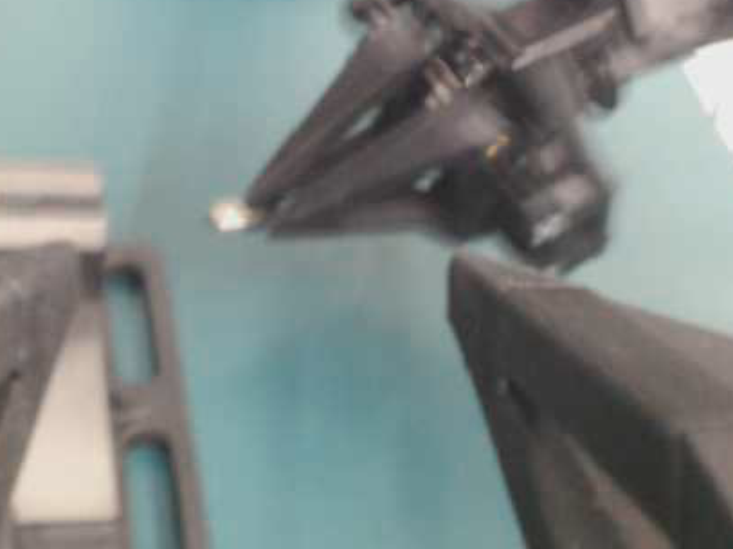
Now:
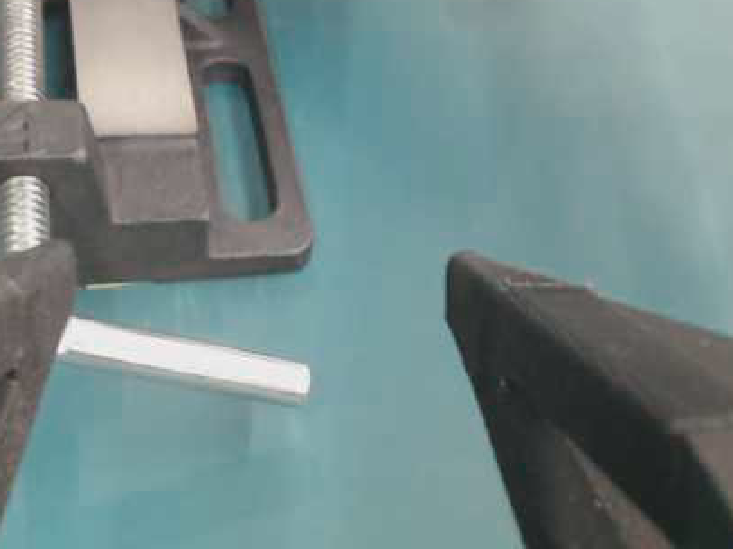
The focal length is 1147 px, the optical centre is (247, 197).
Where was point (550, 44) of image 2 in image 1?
[449, 412]
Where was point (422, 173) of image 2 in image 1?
[327, 547]
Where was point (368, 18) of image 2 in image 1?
[283, 384]
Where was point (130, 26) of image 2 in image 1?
[60, 404]
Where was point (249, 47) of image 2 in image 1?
[171, 413]
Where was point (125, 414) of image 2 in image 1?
out of view
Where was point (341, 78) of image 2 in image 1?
[255, 446]
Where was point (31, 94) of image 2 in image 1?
out of view
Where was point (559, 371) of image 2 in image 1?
on the gripper
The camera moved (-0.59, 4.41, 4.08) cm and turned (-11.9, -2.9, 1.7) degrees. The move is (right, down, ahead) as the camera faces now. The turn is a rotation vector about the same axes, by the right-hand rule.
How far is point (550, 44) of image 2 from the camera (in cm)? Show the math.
Same point in image 1: (449, 412)
Lens distortion: small
Without the rotation = (449, 412) rotated by (11.9, 2.9, -1.7) degrees = (509, 165)
Disparity in y = 165 - 44 = 121 px
Pixels from centre = 165 - 197 = -32 px
Depth = (focal length * move down - pixels from centre * move ahead) / disparity = (1147 * 4.41 - (-32) * 4.08) / 121 = (5058.27 - (-130.56)) / 121 = 5188.83 / 121 = 42.9 cm
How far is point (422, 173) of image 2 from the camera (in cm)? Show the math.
Same point in image 1: (327, 547)
Lens distortion: small
Without the rotation = (327, 547) rotated by (11.9, 2.9, -1.7) degrees = (388, 297)
Disparity in y = 297 - 173 = 124 px
Pixels from centre = 297 - 197 = 100 px
Depth = (focal length * move down - pixels from centre * move ahead) / disparity = (1147 * 4.41 - 100 * 4.08) / 124 = (5058.27 - 408) / 124 = 4650.27 / 124 = 37.5 cm
